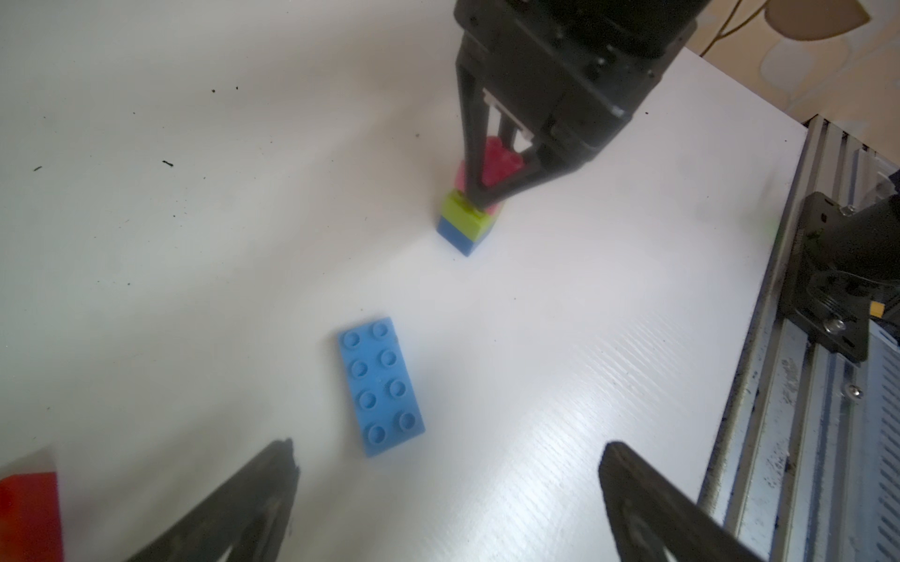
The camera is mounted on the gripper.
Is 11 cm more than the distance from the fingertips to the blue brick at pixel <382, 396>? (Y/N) Y
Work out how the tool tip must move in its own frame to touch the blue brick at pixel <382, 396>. left 3.5 cm, down 4.0 cm, forward 6.1 cm
